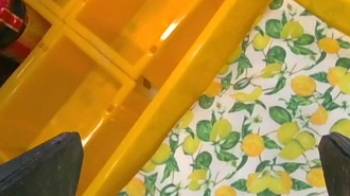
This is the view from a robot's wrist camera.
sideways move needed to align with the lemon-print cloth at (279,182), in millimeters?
right 68 millimeters
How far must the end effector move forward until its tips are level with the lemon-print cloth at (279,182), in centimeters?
8.9 centimeters
